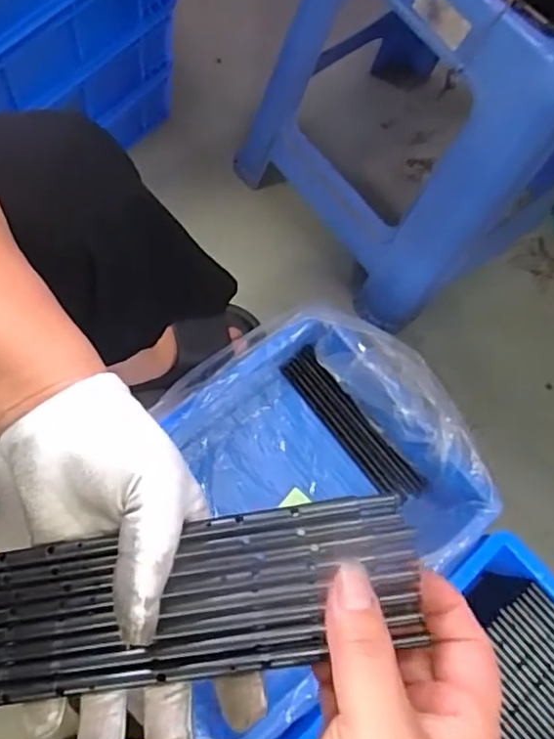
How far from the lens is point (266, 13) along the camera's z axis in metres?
0.95

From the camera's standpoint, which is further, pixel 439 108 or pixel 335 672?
pixel 439 108

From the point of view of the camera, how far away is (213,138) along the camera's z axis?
0.86 meters

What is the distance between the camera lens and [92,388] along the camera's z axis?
0.856 feet

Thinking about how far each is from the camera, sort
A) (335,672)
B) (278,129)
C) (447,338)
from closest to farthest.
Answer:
(335,672)
(278,129)
(447,338)

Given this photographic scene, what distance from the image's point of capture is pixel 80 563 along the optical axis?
264mm

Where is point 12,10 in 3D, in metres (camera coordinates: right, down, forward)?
(-0.248, -0.335, 0.511)

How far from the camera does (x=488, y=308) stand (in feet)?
2.94

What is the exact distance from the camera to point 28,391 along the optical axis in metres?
0.26

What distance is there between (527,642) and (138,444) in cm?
59.8

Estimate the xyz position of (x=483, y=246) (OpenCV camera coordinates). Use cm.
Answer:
(23.9, -15.1, 74.9)

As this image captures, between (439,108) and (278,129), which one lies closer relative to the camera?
(278,129)

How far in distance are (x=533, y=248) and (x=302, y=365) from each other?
0.39 metres

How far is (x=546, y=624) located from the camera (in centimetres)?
69.1

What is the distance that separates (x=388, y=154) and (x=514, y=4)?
0.48 m

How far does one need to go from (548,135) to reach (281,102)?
1.163 feet

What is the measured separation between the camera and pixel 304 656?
0.827 feet

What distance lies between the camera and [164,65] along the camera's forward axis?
773 millimetres

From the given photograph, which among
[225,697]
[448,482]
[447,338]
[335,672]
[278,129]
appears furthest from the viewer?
[447,338]

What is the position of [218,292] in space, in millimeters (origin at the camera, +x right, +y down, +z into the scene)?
(-55, -68, 513)

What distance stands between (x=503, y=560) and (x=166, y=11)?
755mm

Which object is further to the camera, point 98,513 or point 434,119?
point 434,119

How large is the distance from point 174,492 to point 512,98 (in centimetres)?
43.9
